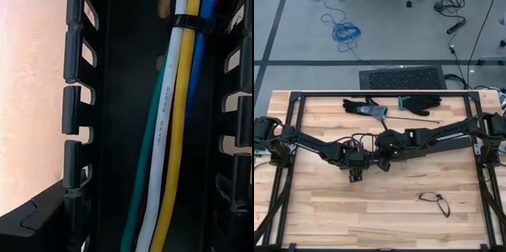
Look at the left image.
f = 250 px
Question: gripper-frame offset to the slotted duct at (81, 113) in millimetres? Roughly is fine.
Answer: left: 25, up: 36 and back: 19

